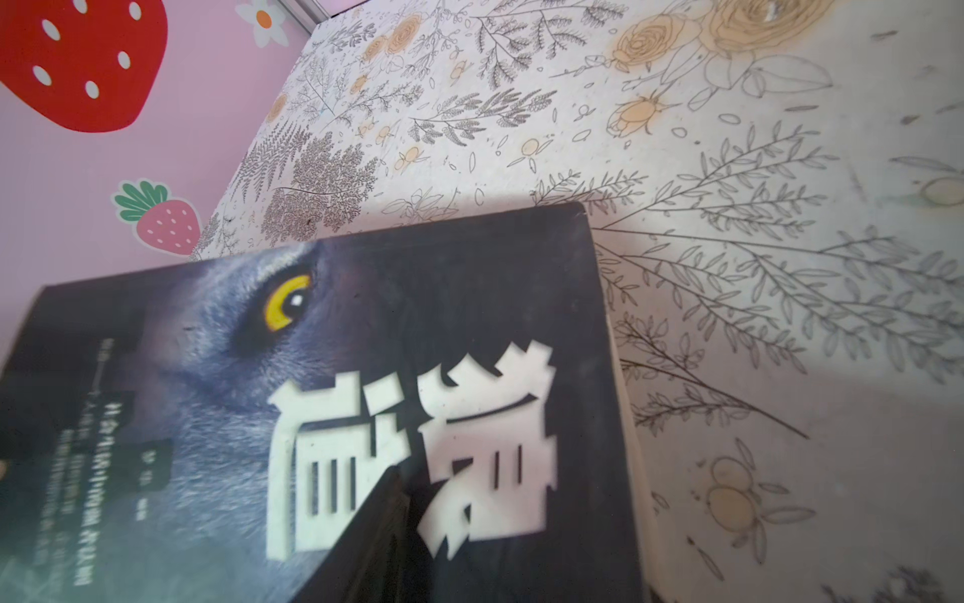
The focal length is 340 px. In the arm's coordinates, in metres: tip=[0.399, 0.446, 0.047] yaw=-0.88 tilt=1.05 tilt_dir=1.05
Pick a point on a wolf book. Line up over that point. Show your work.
Wolf book: at (364, 377)
Going straight down, the gripper lands at: (473, 487)
Error right in the image ≈ -0.031 m
Error up in the image ≈ 0.030 m
Image right, in the arm's axes = (cos(yaw), sin(yaw)) = (cos(-0.88), sin(-0.88)) = (0.637, -0.771)
Image up, in the arm's axes = (-sin(yaw), cos(yaw)) = (0.771, 0.637)
Move = error right × image right + error up × image up = -0.031 × (0.637, -0.771) + 0.030 × (0.771, 0.637) = (0.003, 0.043) m
Target = tip + move = (0.399, 0.446) + (0.003, 0.043) = (0.402, 0.489) m
Length of the move = √(0.003² + 0.043²) = 0.043 m
Lined up before the move (within 0.02 m)? 0.043 ≥ 0.02, so no
